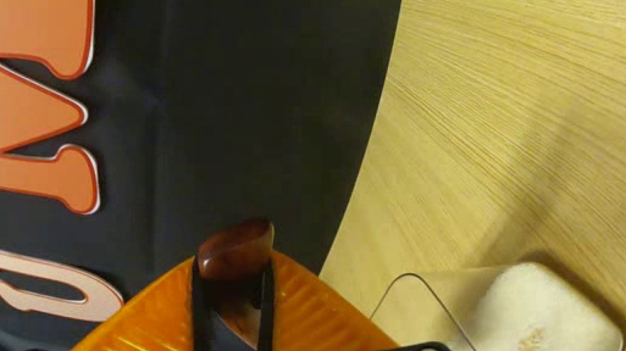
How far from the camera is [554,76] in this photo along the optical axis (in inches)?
10.10

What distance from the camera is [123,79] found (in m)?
0.395

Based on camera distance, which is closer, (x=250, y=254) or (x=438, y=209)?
(x=250, y=254)

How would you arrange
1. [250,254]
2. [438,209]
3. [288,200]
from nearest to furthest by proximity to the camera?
[250,254] → [438,209] → [288,200]

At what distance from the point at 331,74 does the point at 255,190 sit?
211mm

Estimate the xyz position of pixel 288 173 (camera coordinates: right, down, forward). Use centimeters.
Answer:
(-3.4, -0.3, 55.5)

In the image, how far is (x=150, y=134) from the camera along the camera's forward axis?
449 mm

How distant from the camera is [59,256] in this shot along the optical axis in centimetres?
54.0

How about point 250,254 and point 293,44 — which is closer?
point 250,254

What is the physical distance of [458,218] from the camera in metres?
0.388

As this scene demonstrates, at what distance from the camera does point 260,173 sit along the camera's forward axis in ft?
1.769

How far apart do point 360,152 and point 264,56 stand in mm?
226

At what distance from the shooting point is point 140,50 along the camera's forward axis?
38.2cm

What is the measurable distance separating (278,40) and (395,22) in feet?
0.551

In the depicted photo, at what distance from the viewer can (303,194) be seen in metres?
0.588

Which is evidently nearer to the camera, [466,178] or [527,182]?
[527,182]

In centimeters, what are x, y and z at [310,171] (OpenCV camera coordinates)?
(-0.3, -0.7, 56.7)

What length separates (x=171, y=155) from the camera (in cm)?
47.8

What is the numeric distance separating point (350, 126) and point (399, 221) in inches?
6.47

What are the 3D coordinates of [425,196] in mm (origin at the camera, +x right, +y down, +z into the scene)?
(133, 33, 453)

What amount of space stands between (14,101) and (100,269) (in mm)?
353

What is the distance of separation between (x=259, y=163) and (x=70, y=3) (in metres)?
0.334

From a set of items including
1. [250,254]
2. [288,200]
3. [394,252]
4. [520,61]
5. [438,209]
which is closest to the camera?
[250,254]
